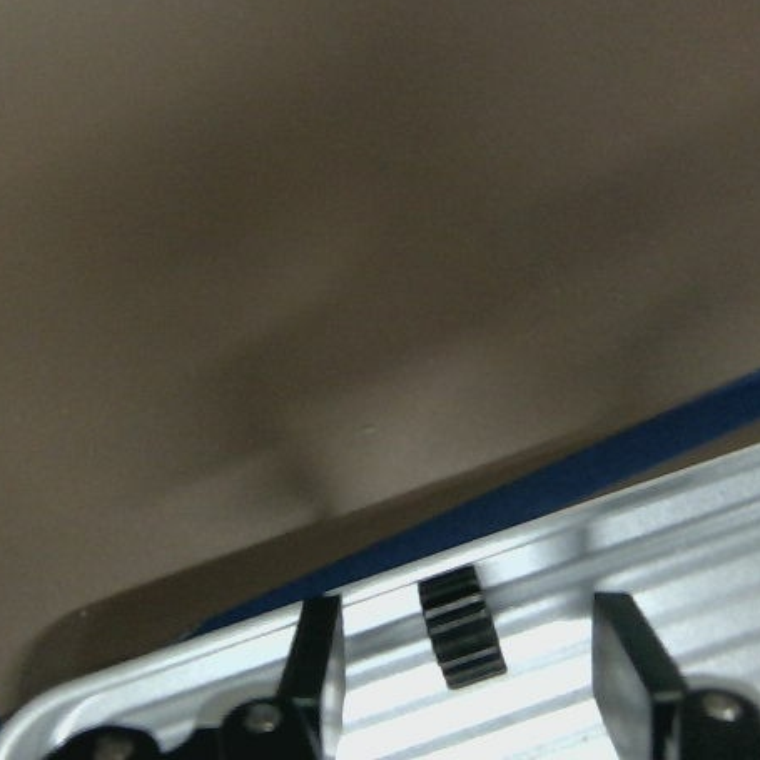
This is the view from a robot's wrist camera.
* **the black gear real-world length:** 2.1 centimetres.
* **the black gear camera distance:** 15.0 centimetres.
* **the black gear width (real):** 1.3 centimetres.
